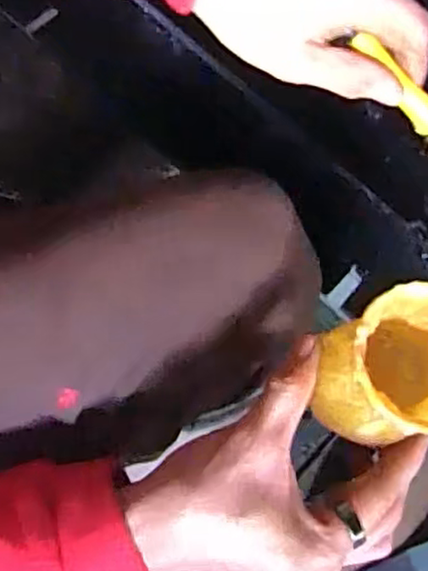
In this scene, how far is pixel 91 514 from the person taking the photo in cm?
29.7

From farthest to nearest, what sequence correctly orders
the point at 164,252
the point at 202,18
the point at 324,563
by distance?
the point at 164,252, the point at 202,18, the point at 324,563

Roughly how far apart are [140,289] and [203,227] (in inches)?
1.78

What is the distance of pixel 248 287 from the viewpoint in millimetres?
350

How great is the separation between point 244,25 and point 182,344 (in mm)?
157

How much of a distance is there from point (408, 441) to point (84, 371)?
15.8 cm

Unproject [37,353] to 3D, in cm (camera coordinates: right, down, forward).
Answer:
(-8.6, 3.3, 33.2)

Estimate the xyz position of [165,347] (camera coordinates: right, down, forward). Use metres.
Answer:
(-0.024, 0.031, 0.342)

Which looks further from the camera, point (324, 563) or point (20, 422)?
point (20, 422)

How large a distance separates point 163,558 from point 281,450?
2.69 inches

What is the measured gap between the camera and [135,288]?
0.34 meters

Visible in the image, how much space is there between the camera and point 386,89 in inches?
12.60

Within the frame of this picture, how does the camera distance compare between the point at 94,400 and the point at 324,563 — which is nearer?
the point at 324,563

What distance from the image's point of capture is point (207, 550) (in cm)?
28.9

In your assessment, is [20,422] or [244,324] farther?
[244,324]

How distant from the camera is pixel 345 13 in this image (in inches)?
11.17

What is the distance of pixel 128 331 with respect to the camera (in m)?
0.34

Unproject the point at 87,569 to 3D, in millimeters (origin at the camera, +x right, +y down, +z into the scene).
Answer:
(-53, 120, 289)

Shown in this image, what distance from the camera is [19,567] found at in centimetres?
29.3

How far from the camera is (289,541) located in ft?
0.92

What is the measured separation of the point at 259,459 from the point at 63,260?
13.8 centimetres

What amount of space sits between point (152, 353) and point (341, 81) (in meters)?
0.16

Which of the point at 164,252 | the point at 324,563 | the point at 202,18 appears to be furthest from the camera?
the point at 164,252
